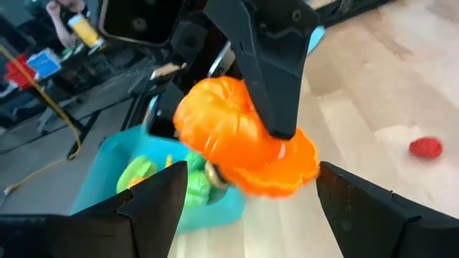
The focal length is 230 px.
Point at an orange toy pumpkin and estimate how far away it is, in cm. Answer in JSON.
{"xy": [268, 165], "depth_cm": 9.7}
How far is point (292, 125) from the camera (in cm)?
9.1
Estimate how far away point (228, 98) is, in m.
0.099
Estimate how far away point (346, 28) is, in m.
0.469
